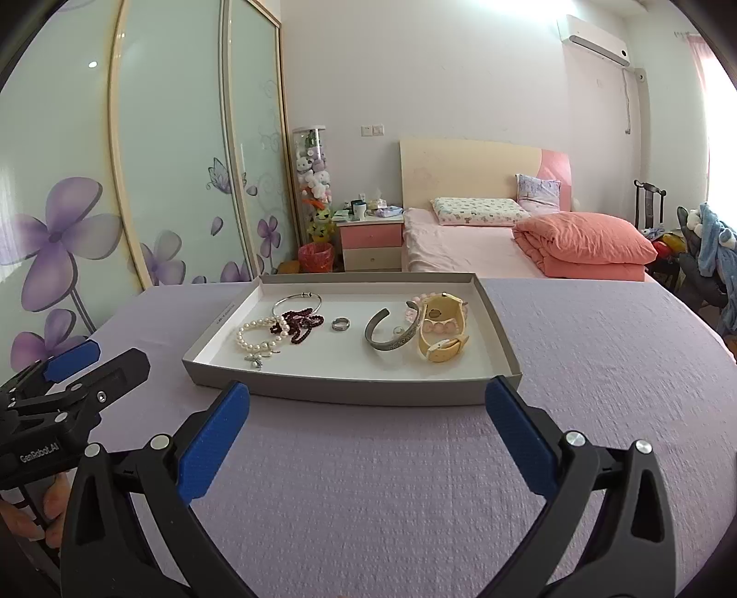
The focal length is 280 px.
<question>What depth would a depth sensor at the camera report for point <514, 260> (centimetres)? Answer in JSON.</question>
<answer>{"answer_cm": 125.8}</answer>
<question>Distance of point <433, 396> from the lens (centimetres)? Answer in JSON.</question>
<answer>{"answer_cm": 22.1}</answer>
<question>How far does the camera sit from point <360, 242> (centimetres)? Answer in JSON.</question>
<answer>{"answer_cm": 203.0}</answer>
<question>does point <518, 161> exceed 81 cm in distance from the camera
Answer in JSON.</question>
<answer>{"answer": true}</answer>
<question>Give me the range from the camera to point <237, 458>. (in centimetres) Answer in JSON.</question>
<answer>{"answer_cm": 18.9}</answer>
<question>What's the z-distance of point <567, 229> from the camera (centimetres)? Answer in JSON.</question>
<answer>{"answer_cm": 100.9}</answer>
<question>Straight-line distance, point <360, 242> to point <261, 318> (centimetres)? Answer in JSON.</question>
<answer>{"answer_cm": 171.4}</answer>
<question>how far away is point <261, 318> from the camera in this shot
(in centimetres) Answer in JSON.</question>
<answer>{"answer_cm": 37.4}</answer>
